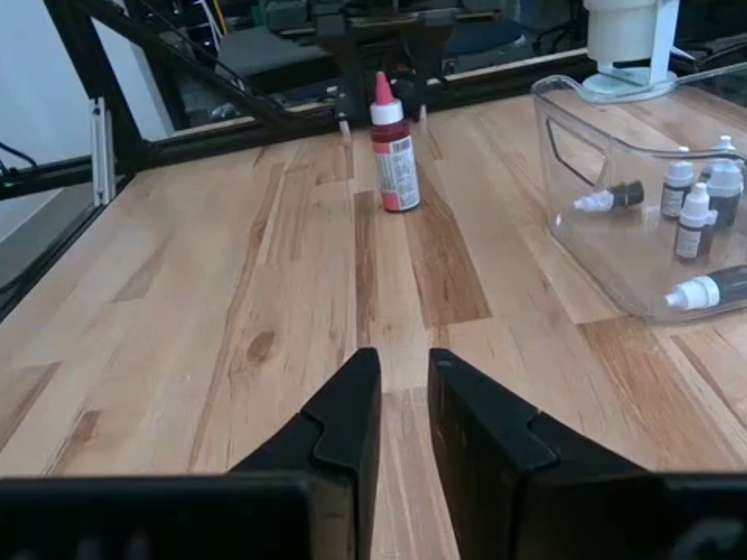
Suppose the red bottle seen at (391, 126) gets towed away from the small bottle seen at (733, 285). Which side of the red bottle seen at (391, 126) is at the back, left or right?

right

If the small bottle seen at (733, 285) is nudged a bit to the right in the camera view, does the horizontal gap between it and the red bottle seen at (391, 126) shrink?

no

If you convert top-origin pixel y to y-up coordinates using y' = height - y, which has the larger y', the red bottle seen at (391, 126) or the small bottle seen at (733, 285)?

the red bottle

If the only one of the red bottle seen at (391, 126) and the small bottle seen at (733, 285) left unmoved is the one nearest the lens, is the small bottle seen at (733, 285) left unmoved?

yes

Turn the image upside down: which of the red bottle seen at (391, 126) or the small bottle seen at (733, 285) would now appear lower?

the red bottle

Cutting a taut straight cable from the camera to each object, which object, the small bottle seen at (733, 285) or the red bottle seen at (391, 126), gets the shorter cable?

the small bottle

